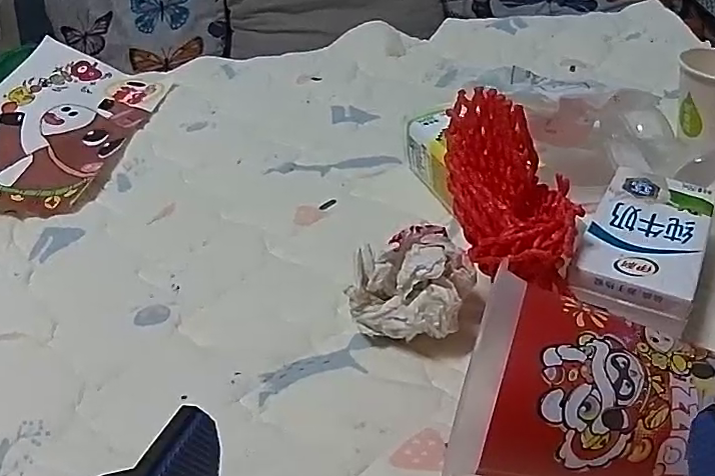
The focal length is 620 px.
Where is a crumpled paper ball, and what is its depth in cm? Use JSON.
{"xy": [410, 283], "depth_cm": 29.2}
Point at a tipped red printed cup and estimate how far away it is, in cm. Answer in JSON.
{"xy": [600, 401], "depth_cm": 19.8}
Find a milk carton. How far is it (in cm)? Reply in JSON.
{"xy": [639, 251], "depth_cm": 29.8}
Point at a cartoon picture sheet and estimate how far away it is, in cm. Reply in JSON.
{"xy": [48, 143], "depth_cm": 49.9}
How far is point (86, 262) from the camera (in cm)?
38.6
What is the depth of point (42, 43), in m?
0.576
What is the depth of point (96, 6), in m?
1.475
